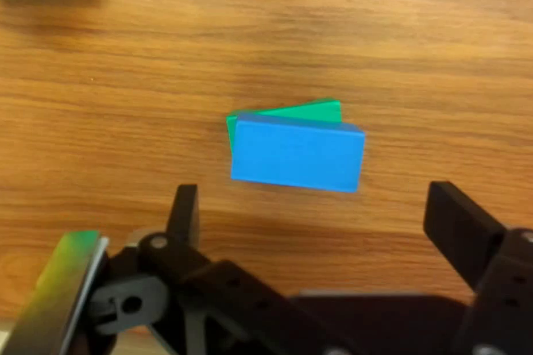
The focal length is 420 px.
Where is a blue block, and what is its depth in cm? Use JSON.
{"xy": [298, 153], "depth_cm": 20.4}
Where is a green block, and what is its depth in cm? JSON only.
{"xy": [321, 111], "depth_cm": 23.3}
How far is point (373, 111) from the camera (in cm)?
24.6
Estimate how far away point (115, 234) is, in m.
0.274
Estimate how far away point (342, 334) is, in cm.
7.6
